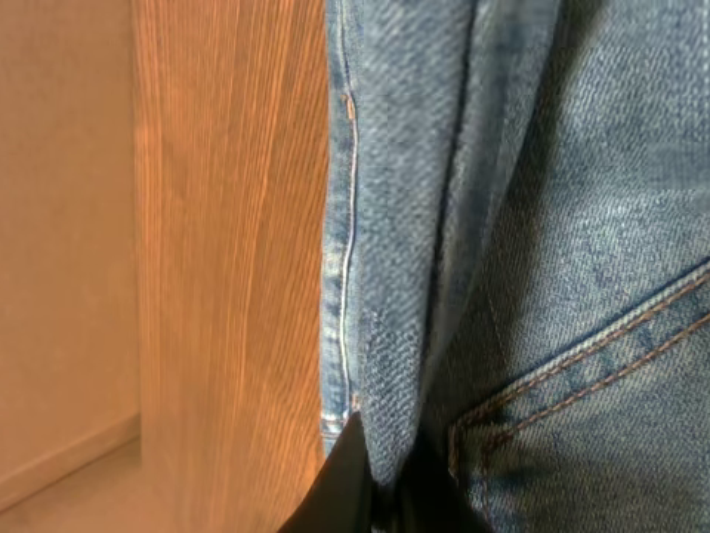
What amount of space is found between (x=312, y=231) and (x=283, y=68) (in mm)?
81

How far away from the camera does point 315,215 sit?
249 millimetres

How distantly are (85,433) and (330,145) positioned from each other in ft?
1.675

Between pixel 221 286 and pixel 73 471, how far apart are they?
407 mm

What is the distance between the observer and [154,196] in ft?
1.274

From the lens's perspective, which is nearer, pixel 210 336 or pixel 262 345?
pixel 262 345

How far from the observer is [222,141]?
11.57 inches

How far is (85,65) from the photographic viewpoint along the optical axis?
0.335 meters

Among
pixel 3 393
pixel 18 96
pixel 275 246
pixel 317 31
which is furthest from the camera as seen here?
pixel 3 393

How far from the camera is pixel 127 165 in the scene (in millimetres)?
398

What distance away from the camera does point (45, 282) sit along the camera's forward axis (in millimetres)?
414

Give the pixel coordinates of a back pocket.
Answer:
(656, 385)

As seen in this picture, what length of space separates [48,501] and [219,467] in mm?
281

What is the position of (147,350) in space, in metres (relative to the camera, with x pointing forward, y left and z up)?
(0.517, 0.216, -0.087)

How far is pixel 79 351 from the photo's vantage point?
0.484m

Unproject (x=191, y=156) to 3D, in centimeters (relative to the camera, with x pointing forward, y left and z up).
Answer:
(32.6, 10.7, 7.3)

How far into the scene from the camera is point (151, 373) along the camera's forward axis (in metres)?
0.528
